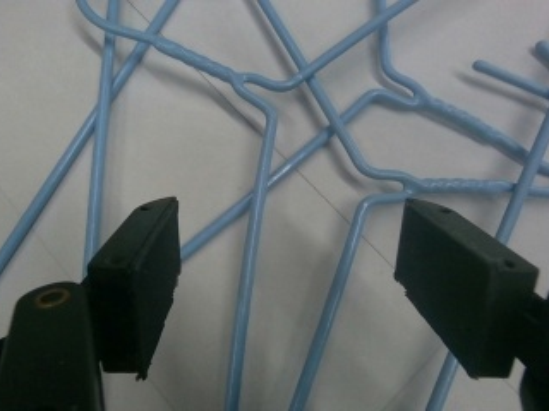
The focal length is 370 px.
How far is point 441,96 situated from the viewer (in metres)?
0.165

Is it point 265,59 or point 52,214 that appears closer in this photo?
point 52,214

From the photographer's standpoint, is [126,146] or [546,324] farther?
[126,146]

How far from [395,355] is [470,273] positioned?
7.6 centimetres

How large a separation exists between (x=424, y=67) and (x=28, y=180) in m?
0.172

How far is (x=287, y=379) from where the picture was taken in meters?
0.131

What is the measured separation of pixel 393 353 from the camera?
0.448 ft

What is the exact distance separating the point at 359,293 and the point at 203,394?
0.066m

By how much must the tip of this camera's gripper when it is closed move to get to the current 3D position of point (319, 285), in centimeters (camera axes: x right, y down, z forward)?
(1.4, 2.3, 2.8)

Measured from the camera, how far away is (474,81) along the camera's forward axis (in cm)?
16.8

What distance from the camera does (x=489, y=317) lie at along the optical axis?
0.070m

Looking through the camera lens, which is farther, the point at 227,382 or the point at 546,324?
the point at 227,382

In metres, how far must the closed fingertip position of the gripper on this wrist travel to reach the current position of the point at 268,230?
0.032

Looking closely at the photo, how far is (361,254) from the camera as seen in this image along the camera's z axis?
0.474 ft

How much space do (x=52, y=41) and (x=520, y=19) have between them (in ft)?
0.696

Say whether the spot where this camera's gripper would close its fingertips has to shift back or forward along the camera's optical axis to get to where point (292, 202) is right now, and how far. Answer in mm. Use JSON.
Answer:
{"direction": "forward", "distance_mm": 34}

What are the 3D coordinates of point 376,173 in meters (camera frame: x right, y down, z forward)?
(0.039, -0.012, 0.147)

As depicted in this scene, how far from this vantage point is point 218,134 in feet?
0.497

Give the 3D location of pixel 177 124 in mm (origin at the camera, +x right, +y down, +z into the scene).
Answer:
(-40, -33, 151)

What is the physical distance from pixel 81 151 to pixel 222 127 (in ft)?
0.188

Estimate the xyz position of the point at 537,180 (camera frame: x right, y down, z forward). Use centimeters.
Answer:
(10.9, -1.0, 15.9)

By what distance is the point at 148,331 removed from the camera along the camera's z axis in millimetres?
72

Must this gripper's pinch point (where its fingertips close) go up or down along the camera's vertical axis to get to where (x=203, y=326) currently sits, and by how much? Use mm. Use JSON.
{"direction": "down", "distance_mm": 37}

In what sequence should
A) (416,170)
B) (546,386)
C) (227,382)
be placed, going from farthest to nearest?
(416,170) → (227,382) → (546,386)

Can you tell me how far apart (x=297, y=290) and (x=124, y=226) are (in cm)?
7.8

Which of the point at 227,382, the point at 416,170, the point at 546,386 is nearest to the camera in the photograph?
the point at 546,386

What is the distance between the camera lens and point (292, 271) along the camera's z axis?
140 millimetres
